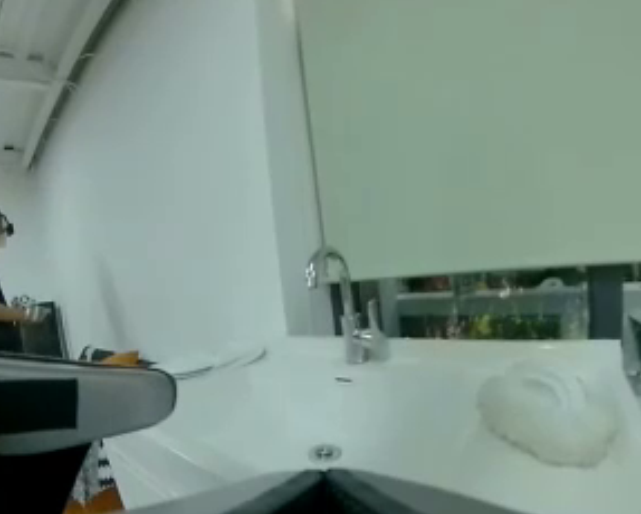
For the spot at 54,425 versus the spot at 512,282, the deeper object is the spot at 512,282.
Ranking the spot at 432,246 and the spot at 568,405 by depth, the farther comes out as the spot at 432,246.
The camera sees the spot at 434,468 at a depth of 32.2 cm.
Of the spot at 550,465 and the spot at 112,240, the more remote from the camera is the spot at 112,240.
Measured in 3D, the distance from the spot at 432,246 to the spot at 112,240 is 159.1 cm.
